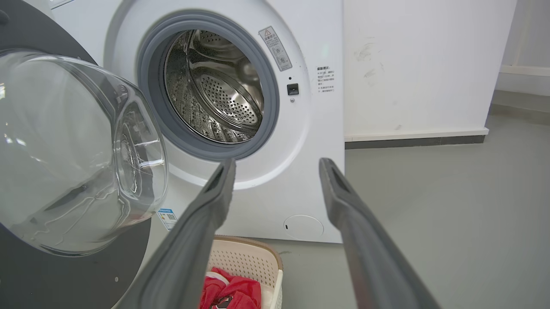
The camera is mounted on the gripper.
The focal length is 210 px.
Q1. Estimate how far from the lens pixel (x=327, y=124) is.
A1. 43.5 cm

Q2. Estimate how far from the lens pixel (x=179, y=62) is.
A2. 78.7 cm

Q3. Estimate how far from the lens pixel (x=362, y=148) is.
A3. 109.5 cm

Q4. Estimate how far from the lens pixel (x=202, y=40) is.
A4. 78.7 cm

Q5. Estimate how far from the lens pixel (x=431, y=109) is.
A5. 93.5 cm

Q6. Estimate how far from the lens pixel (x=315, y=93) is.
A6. 40.9 cm

